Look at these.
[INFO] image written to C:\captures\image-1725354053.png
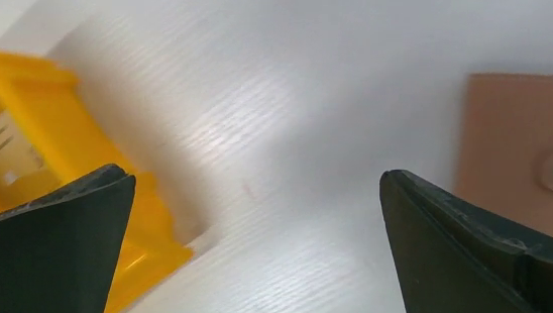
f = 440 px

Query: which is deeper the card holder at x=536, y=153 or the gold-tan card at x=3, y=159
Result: the gold-tan card
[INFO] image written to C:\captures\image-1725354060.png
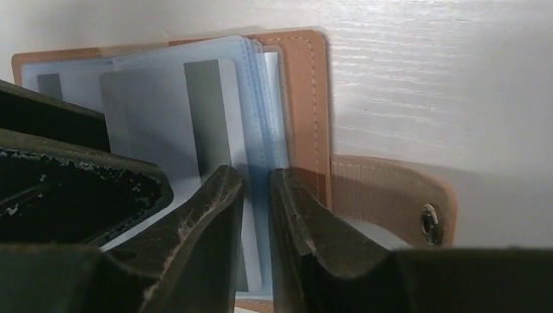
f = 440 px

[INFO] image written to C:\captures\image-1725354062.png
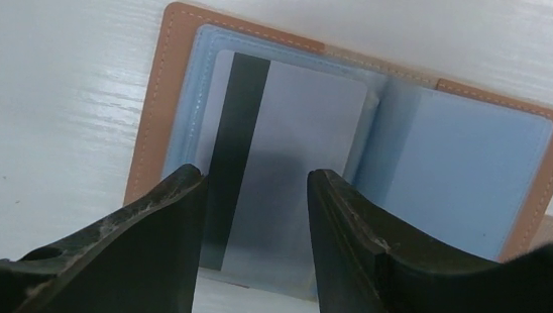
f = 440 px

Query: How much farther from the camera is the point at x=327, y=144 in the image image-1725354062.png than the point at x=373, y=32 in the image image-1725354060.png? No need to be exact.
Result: 0.03 m
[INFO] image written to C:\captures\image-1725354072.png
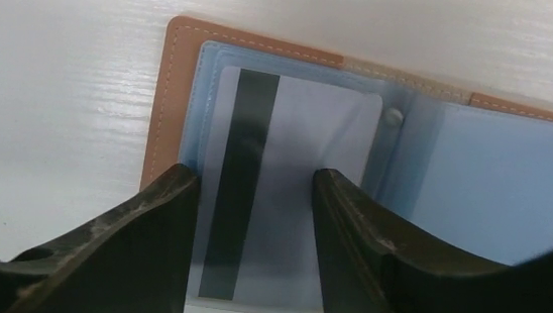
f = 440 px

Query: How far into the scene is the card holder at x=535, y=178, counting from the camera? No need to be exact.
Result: 0.16 m
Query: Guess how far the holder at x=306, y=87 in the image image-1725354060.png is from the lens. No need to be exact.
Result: 0.14 m
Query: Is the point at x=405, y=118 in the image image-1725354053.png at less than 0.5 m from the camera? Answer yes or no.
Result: yes
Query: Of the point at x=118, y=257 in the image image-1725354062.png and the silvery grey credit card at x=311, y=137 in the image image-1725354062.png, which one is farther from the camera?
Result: the silvery grey credit card at x=311, y=137 in the image image-1725354062.png
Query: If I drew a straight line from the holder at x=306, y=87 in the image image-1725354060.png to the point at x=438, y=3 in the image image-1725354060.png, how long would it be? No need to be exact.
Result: 0.05 m
